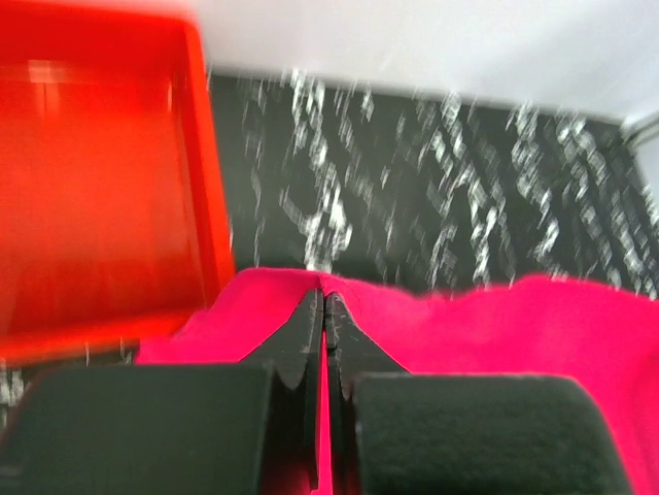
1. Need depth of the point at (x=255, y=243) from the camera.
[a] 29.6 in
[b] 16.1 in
b
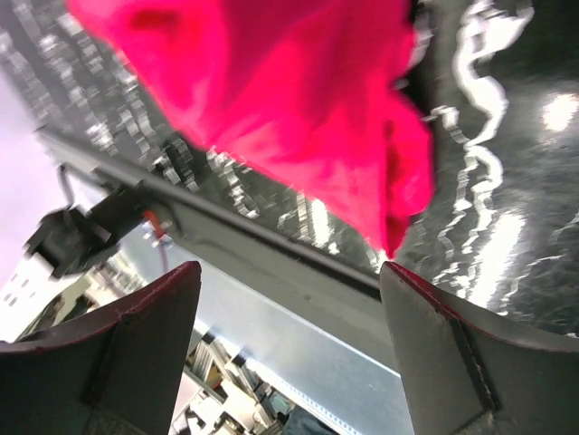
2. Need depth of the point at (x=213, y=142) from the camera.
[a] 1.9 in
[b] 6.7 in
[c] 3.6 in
b
